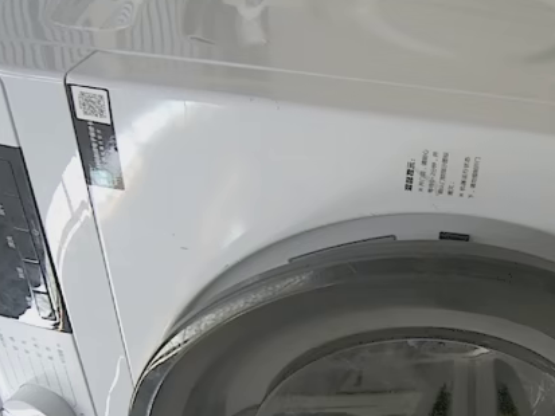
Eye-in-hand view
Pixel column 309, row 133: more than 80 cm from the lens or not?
Nope.
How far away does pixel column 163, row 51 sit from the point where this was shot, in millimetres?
Approximately 464 mm.
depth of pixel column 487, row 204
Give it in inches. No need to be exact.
Approximately 16 in.
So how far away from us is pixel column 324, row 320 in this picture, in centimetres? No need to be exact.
Approximately 43 cm.
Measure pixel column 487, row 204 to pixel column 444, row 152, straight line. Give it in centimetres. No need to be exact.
Approximately 5 cm.
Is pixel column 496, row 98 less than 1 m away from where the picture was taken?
Yep.
